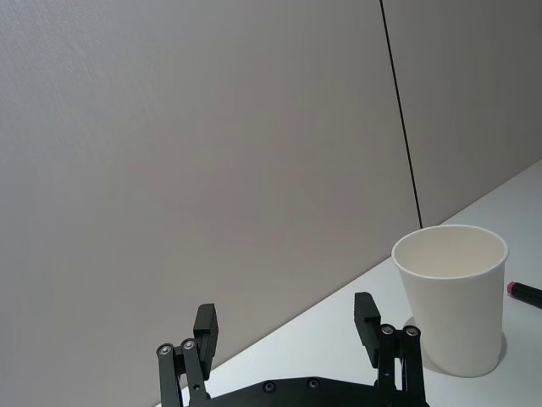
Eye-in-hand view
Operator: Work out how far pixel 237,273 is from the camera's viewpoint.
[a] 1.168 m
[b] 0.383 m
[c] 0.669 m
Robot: [b]
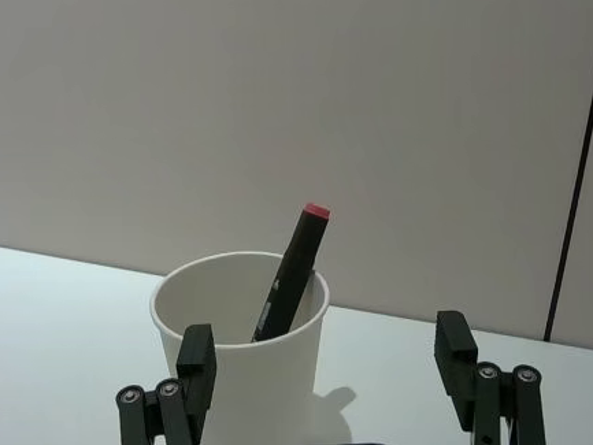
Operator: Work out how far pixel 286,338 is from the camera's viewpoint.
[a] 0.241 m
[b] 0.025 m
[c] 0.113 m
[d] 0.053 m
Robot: [a]
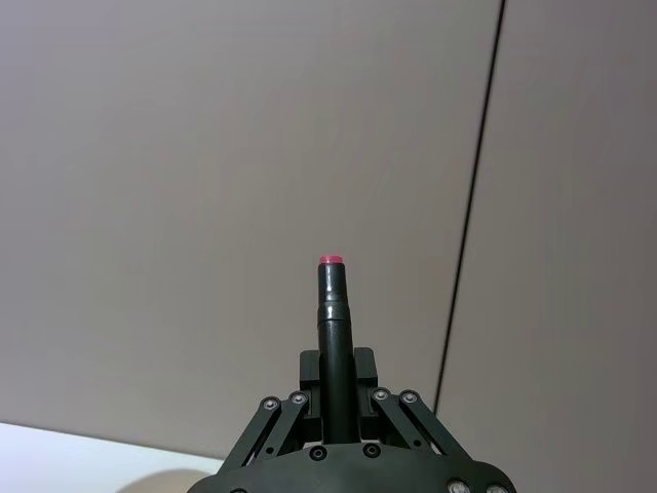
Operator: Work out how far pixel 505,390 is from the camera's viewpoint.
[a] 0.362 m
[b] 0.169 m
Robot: [a]
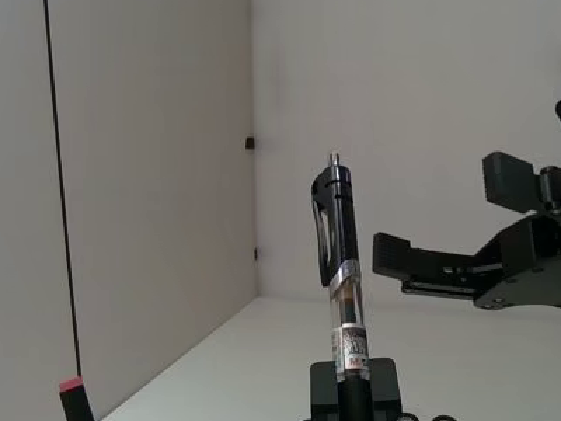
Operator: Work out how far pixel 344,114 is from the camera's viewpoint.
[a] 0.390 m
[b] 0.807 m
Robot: [b]
